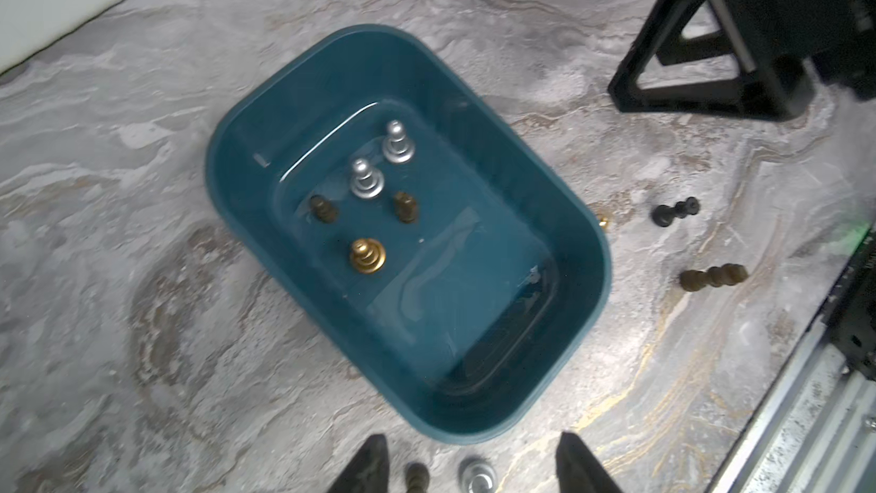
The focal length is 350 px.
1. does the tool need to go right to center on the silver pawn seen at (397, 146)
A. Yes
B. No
B. No
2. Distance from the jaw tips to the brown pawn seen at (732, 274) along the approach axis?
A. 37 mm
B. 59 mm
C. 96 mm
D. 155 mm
D. 155 mm
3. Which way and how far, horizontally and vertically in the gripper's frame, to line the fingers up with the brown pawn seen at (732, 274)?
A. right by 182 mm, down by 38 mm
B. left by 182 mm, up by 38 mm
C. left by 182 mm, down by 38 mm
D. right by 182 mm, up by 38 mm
A. right by 182 mm, down by 38 mm
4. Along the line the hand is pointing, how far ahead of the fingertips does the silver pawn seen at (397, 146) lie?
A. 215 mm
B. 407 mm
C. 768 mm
A. 215 mm
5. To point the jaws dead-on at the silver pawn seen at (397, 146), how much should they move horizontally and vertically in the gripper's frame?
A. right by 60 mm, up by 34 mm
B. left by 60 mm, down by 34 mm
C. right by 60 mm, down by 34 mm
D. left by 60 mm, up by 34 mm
D. left by 60 mm, up by 34 mm
